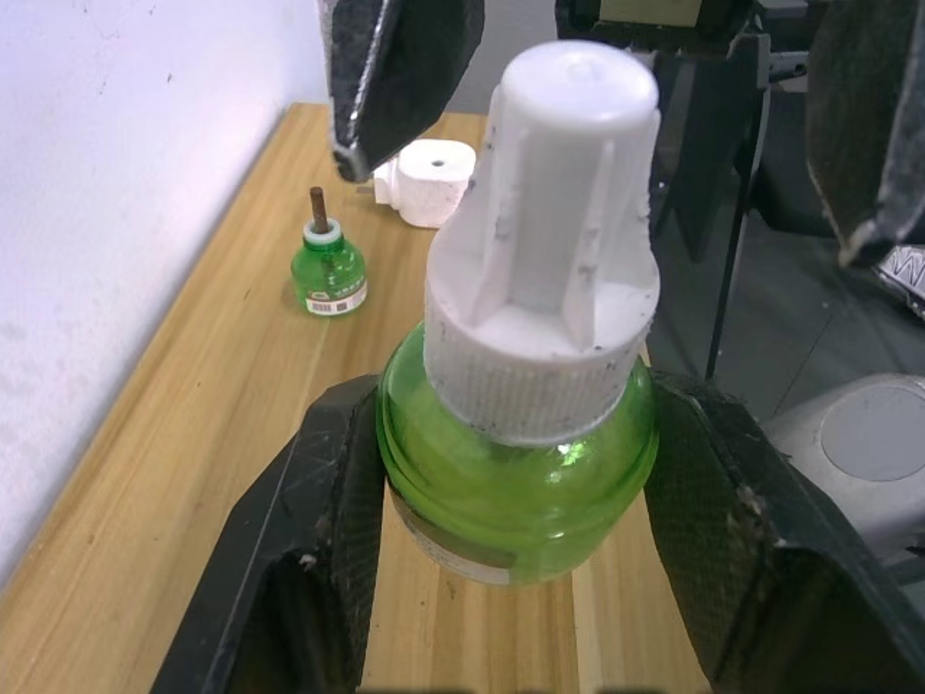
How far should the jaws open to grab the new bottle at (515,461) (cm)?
~2.5 cm

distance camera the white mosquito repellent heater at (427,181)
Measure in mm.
~391 mm

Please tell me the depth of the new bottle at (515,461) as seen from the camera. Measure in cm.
~7.0 cm

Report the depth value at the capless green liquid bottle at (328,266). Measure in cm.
~33.5 cm

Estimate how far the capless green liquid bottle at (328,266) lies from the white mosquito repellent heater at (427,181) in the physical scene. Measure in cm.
~10.1 cm

